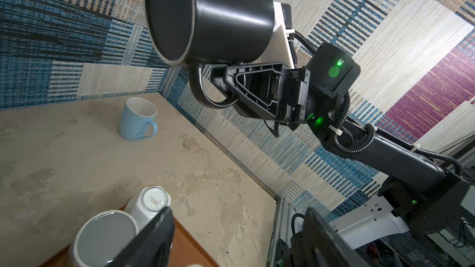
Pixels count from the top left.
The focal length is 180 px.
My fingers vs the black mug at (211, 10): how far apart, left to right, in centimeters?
left: 1.9 cm
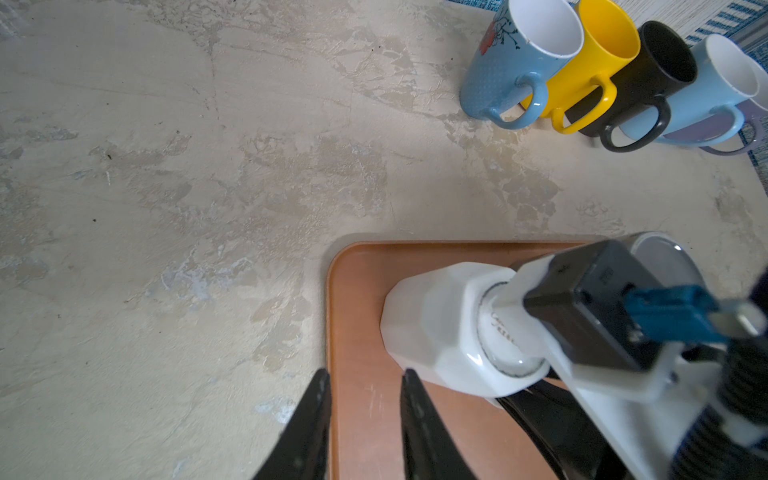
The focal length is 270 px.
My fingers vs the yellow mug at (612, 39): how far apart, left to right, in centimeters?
right: 28.1 cm
